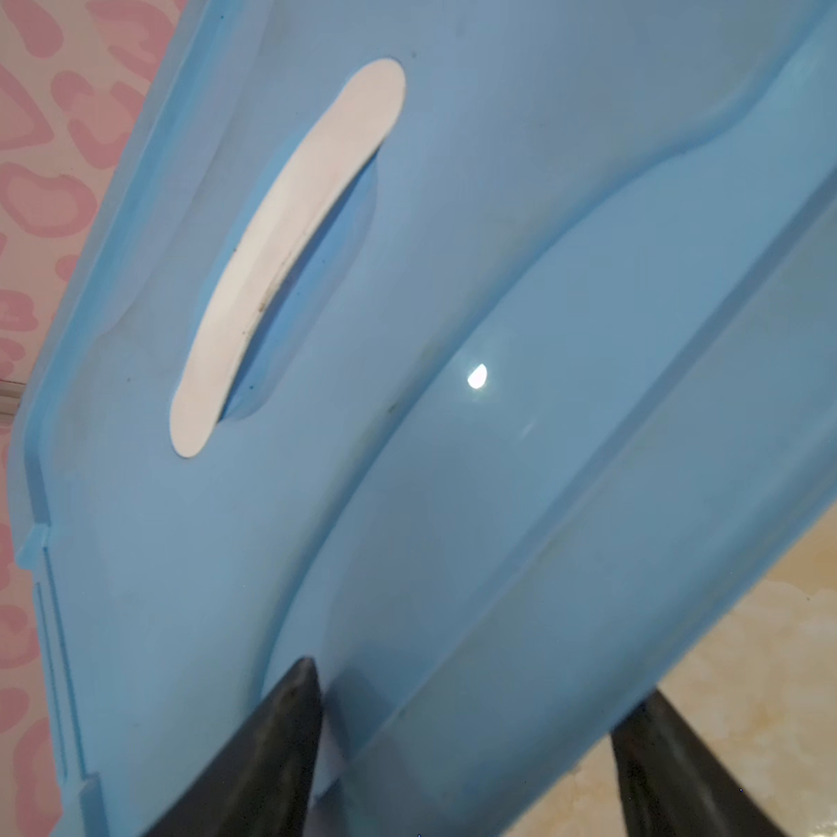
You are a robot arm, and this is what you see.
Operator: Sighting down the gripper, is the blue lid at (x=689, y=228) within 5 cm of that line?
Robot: no
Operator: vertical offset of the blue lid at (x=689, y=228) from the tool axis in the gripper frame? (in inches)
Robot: It's 3.1 in up in the gripper's frame.
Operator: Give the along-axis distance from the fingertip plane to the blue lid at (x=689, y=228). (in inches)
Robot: 0.7 in or so.
